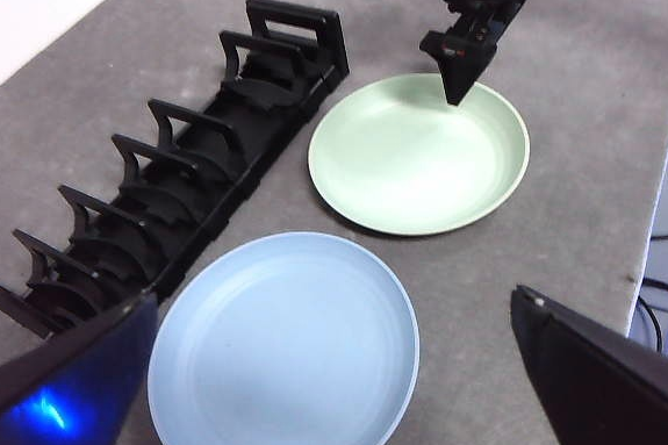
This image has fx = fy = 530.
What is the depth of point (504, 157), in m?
0.48
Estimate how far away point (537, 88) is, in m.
0.53
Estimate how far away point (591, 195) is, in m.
0.44
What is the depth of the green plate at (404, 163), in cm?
48.4
